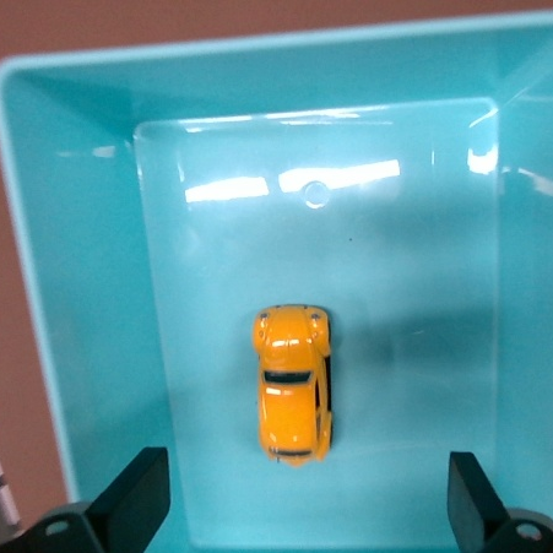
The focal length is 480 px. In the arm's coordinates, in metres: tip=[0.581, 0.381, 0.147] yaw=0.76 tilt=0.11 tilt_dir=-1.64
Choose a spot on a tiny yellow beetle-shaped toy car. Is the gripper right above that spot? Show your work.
Tiny yellow beetle-shaped toy car: pixel (293, 400)
Spot straight below the gripper: (342, 357)
Offset right in the picture ≈ -0.025 m
Offset up in the picture ≈ -0.015 m
Picture right, in the arm's axes = (cos(yaw), sin(yaw)) = (cos(0.76), sin(0.76)) = (0.725, 0.689)
Picture up, in the arm's axes = (-sin(yaw), cos(yaw)) = (-0.689, 0.725)
Move = offset right · picture right + offset up · picture up = -0.025 · (0.725, 0.689) + (-0.015) · (-0.689, 0.725) = (-0.008, -0.028) m
Target = tip + move = (0.581, 0.381) + (-0.008, -0.028) = (0.573, 0.353) m
Length of the move = √((-0.008)² + (-0.028)²) = 0.029 m
Lined up (within 0.02 m)? 0.029 ≥ 0.02, so no
